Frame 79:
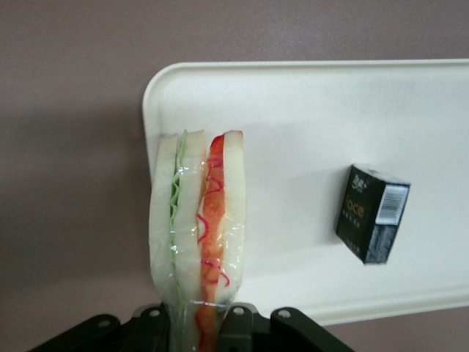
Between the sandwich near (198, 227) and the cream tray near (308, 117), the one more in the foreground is the sandwich.
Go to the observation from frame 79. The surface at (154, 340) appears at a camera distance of 89 mm.
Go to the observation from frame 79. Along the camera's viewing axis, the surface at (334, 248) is 294 mm out.
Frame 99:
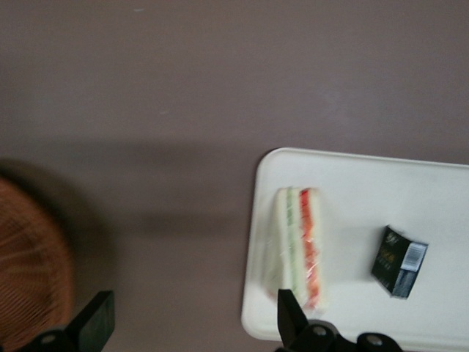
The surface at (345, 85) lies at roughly 347 mm from the camera.
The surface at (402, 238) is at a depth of 341 mm.
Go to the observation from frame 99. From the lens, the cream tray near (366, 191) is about 370 mm away.
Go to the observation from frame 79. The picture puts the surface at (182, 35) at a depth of 217 mm.
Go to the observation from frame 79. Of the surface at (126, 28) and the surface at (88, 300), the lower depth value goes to the surface at (126, 28).
